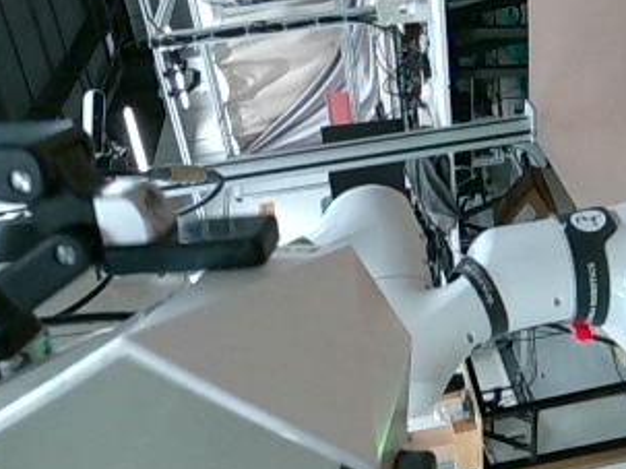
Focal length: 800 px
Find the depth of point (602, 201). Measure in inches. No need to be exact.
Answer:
46 in
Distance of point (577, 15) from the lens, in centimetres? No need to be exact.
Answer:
114 cm
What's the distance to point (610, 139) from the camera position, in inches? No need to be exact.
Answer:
42 in
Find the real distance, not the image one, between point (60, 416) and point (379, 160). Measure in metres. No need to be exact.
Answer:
1.60 m
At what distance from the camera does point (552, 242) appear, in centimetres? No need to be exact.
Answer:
81 cm
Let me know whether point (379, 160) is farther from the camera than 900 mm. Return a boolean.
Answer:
true
